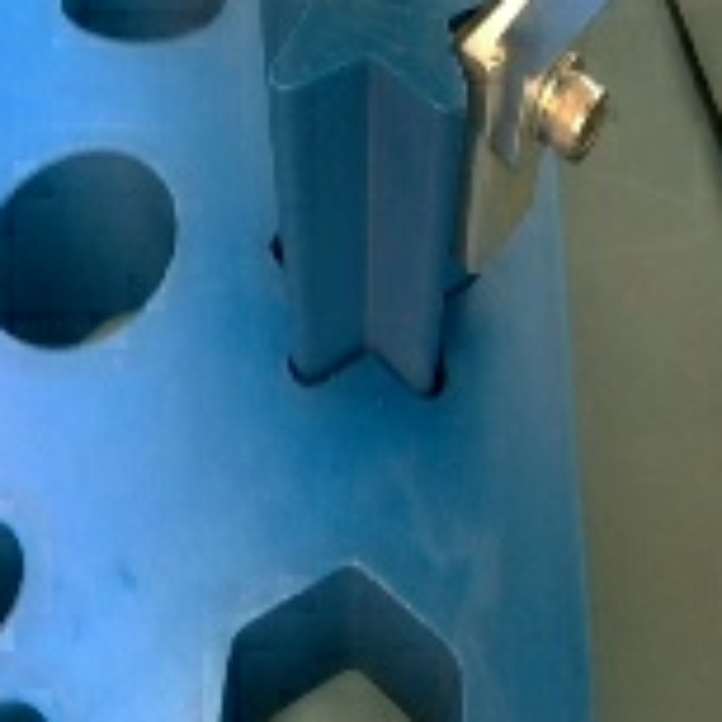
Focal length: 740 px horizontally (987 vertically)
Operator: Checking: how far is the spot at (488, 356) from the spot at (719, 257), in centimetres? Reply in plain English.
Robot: The distance from the spot at (488, 356) to the spot at (719, 257) is 11.7 centimetres.
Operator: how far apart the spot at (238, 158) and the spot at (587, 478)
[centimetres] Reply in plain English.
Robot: The segment joining the spot at (238, 158) and the spot at (587, 478) has a length of 11.0 centimetres.
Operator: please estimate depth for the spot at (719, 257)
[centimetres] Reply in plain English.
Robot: The spot at (719, 257) has a depth from the camera of 22.8 centimetres.
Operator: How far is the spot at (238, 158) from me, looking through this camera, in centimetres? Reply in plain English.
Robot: From the look of it, the spot at (238, 158) is 17.4 centimetres from the camera.
